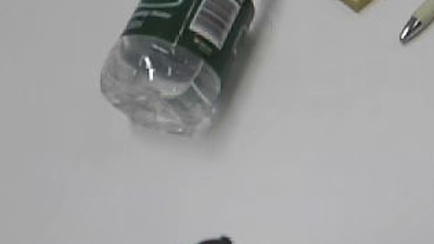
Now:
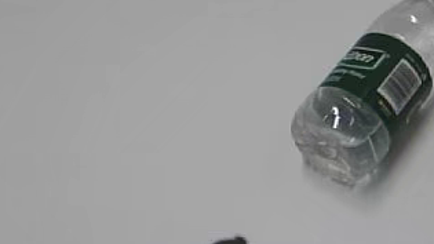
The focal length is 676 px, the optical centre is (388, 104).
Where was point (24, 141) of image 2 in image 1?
out of view
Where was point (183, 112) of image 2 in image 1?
out of view
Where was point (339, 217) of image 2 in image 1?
[184, 172]
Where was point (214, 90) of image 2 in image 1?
[3, 59]
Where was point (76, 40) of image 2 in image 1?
out of view
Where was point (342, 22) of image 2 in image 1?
out of view
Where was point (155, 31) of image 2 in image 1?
out of view
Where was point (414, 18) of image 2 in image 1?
out of view
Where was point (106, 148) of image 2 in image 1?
out of view
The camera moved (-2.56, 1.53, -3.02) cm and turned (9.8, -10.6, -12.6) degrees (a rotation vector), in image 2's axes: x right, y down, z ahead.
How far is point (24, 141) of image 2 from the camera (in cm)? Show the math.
Match in image 1: out of view, so can't triangulate
Depth by eye ≈ 45.3 cm
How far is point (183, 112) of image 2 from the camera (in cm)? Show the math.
Match in image 1: out of view, so can't triangulate
Depth by eye ≈ 46.6 cm
